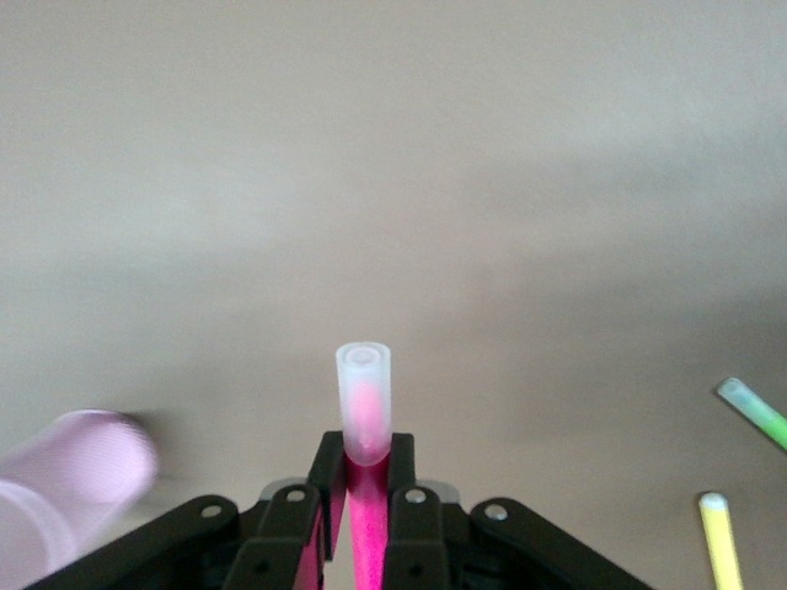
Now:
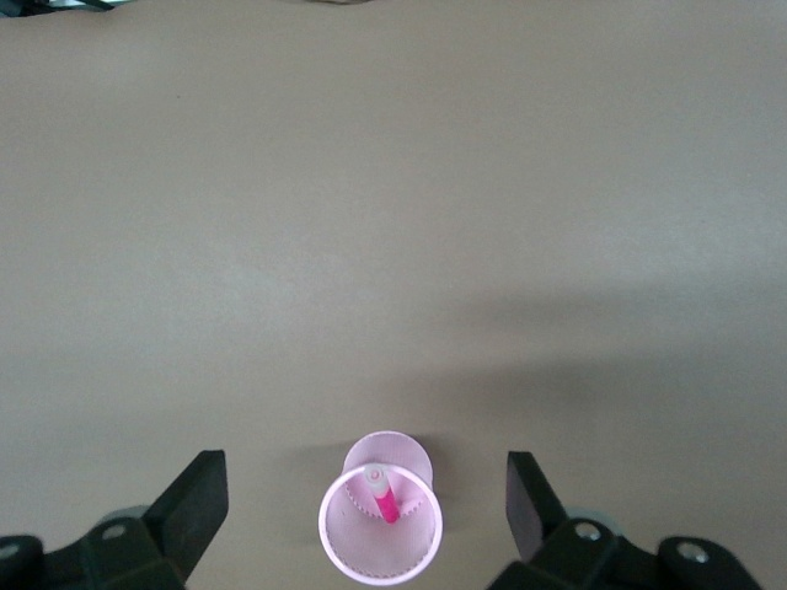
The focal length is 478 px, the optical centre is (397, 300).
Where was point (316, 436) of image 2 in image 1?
[7, 417]
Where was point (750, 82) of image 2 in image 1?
out of view
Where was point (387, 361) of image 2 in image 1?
[66, 326]
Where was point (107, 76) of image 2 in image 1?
out of view
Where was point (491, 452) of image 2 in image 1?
[205, 423]
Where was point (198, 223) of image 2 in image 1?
out of view
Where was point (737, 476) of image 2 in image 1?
[499, 433]
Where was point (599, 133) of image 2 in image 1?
out of view
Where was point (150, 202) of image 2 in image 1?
out of view
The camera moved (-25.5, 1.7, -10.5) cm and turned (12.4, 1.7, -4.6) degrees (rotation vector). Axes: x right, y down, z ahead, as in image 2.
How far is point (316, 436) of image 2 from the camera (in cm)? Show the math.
Same point in image 1: (7, 417)
Lens distortion: small
Corrected for the turn = (7, 417) rotated by (-12.4, -1.7, 4.6) degrees = (-62, 503)
Shift in x = -62 - 316 = -378 px
Pixels from centre = -62 - 397 = -459 px
Depth = (focal length * move right - pixels from centre * move ahead) / shift = (478 * (-25.5) - (-459) * (-10.5)) / (-378) = (-12189 - 4819.5) / (-378) = -17008.5 / (-378) = 45.0 cm
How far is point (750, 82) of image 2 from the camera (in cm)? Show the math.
Same point in image 1: out of view, so can't triangulate
Depth by eye ≈ 43.0 cm
